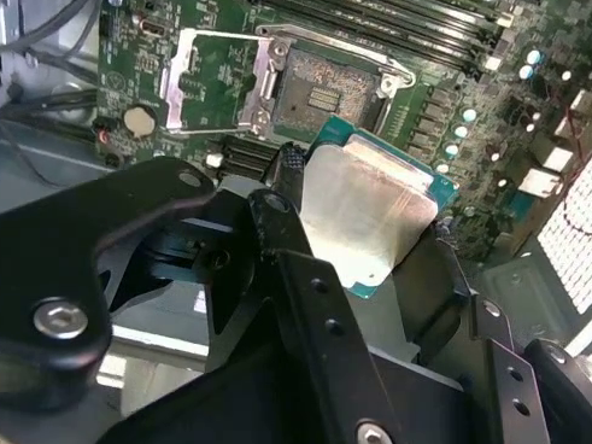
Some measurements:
From the camera, how far is the spot at x=585, y=152? A rough figure will do. Answer in a sentence.
The spot at x=585, y=152 sits about 28 cm away.

Can you tell how far the spot at x=335, y=360 is from the camera? A rough figure will do. Tell me briefly.
About 7 cm from the camera.

What's the depth to the spot at x=330, y=187? A rough figure will do. Tell me briefly.
About 14 cm from the camera.

What's the distance to the spot at x=362, y=107 from the camera position? A rough figure will do. Answer in a sentence.
I'd say 31 cm.

From the camera's point of view, is the spot at x=330, y=30 more than 50 cm away? True or false?
False

